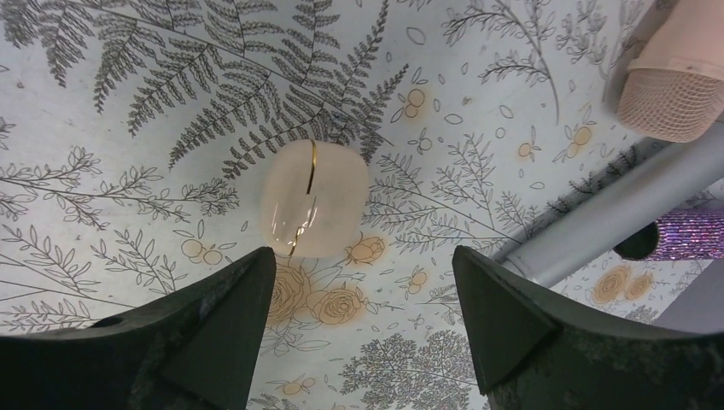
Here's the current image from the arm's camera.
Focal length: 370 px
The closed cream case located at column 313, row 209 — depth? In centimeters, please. Depth: 14.2 cm.
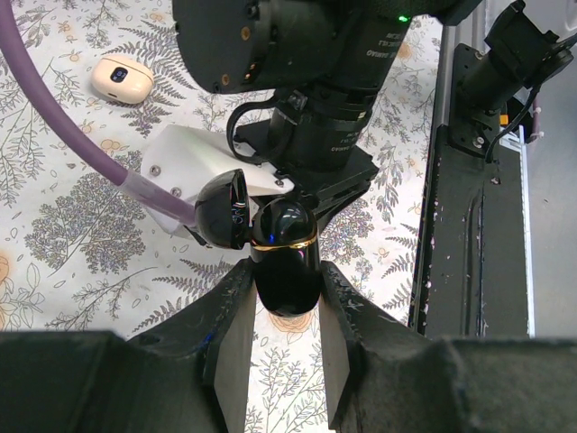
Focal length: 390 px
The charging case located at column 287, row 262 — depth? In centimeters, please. Depth: 12.0 cm.
